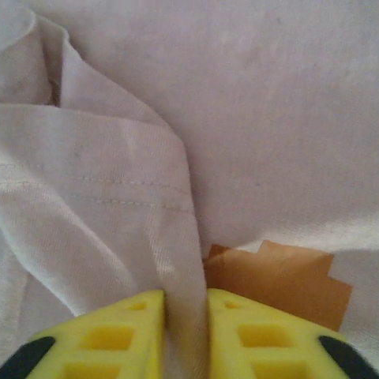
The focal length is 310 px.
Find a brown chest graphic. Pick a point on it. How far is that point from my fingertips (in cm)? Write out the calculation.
Where the fingertips would meet: pixel (186, 302), depth ≈ 9.3 cm
Brown chest graphic: pixel (276, 279), depth ≈ 9.6 cm
Forward = object depth - fingertip depth = 9.6 - 9.3 = 0.3 cm
Right of the fingertips ≈ 2.8 cm
Down from the fingertips ≈ -0.6 cm
Total distance = √(forward² + right² + down²) = √(0.3² + 2.8² + (-0.6)²) = 2.9 cm
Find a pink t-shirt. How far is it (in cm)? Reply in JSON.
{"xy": [127, 198], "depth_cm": 9.5}
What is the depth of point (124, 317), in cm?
7.2
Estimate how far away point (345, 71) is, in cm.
9.2
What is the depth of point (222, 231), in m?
0.10
